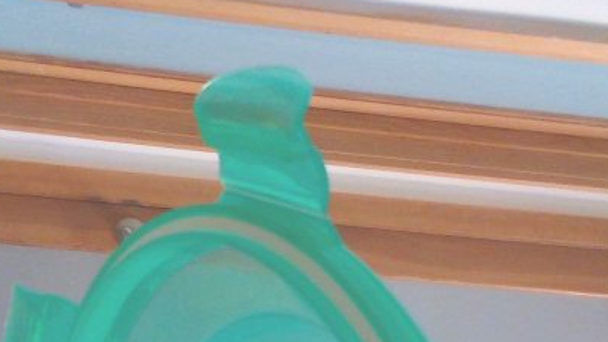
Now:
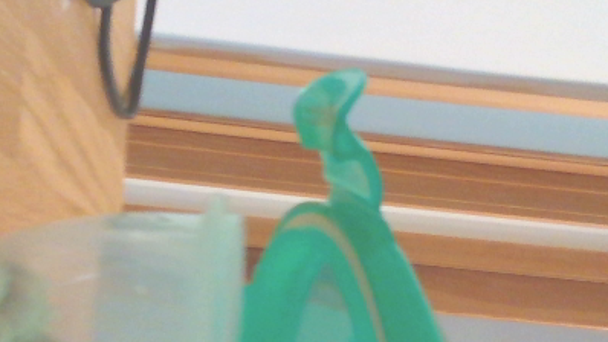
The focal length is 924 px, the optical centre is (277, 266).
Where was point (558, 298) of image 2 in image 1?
[494, 259]
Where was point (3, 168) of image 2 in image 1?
out of view
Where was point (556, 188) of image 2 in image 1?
[489, 145]
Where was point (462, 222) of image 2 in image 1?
[395, 181]
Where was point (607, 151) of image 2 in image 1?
[538, 107]
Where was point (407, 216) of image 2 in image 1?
[339, 174]
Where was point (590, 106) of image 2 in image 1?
[498, 40]
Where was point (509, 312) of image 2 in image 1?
[445, 273]
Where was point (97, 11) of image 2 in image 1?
out of view
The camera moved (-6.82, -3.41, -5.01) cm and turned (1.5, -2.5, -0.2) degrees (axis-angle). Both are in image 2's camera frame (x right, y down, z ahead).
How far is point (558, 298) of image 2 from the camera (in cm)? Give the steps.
Same point in image 1: (494, 259)
Lens distortion: small
Corrected for the turn = (494, 259) rotated by (-1.5, 2.5, 0.2) degrees = (537, 284)
Shift in x = 537 - 558 = -21 px
Pixels from centre = 537 - 277 = 260 px
Depth = (focal length * move right - pixels from centre * move ahead) / shift = (924 * (-6.82) - 260 * (-5.01)) / (-21) = (-6301.68 - (-1302.6)) / (-21) = -4999.08 / (-21) = 238.1 cm
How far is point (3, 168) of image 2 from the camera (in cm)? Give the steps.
Same point in image 1: out of view, so can't triangulate
Depth ~ 33.6 cm
